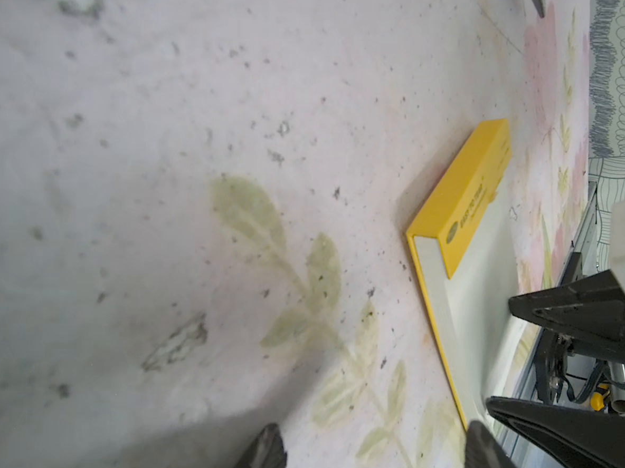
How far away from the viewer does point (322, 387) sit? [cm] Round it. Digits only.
11
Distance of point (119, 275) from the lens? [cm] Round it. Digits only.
7
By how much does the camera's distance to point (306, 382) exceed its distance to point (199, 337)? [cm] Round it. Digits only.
2
